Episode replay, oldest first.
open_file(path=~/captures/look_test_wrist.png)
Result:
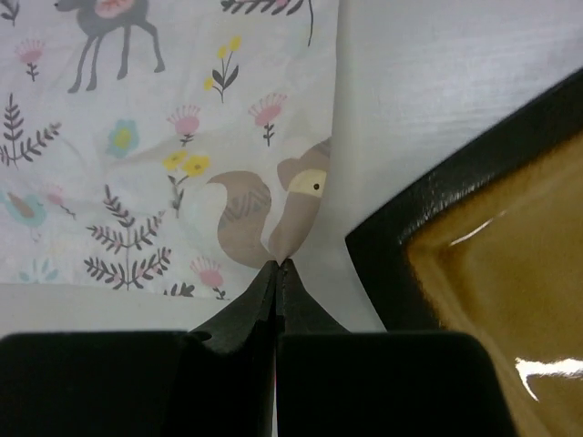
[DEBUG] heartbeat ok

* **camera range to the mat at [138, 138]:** 20.0 centimeters
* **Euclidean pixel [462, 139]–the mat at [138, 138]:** 16.8 centimeters
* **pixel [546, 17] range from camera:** 14.4 centimeters
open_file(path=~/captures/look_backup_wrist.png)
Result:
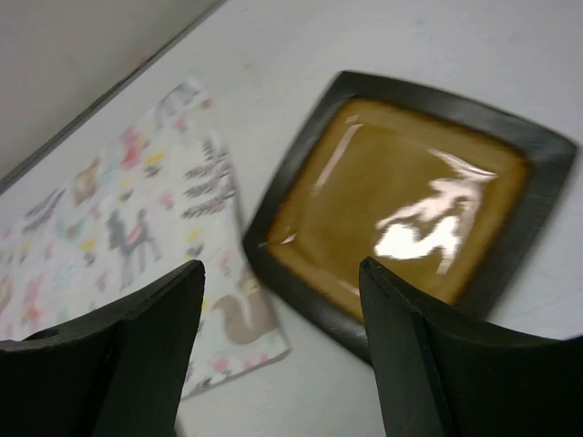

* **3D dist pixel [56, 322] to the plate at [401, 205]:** 44.2 centimeters
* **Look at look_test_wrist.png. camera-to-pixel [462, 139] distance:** 16.2 centimeters
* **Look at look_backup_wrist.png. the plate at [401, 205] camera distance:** 27.7 centimeters
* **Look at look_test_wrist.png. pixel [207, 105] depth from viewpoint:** 18.1 centimeters
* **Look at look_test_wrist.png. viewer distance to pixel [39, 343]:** 3.4 centimeters
